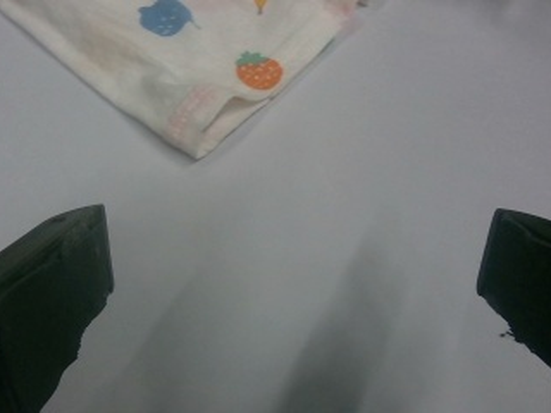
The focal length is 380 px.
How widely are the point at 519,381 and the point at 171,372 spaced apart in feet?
0.381

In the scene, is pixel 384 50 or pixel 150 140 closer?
pixel 150 140

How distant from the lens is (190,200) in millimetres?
140

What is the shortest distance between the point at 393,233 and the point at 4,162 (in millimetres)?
151

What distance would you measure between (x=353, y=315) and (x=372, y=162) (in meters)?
0.071

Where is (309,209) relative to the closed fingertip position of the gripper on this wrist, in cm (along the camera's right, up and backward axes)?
(0.8, 0.7, -3.5)

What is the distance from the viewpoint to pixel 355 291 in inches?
5.30

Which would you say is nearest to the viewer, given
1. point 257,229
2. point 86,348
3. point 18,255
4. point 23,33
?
point 18,255

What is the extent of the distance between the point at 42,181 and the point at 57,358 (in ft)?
0.292

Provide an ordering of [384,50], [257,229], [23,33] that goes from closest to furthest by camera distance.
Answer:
[257,229] → [23,33] → [384,50]

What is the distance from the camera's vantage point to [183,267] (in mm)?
126

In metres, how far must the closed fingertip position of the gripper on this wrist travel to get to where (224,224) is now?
0.034

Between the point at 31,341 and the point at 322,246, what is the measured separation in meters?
0.100

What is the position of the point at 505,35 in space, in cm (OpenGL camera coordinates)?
(15.3, 11.4, -25.4)

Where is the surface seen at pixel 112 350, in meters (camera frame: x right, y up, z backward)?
(-0.049, -0.043, -0.109)

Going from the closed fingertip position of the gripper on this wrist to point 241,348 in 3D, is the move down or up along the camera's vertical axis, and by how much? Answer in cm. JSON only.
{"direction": "down", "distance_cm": 3.7}

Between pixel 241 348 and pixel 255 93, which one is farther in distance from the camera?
pixel 255 93

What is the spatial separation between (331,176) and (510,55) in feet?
0.558

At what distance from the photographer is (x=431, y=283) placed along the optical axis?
14.3cm

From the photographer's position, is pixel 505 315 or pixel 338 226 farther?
pixel 338 226

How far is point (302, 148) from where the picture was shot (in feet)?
0.540

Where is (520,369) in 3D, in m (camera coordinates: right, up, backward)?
(0.085, -0.056, -0.132)

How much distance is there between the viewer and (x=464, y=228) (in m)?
0.160

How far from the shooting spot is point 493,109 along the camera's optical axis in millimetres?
208

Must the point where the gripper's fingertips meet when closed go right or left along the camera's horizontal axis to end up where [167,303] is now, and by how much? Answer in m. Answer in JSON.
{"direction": "left", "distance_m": 0.040}

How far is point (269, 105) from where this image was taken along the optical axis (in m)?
0.175

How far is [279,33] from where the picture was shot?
0.206 meters
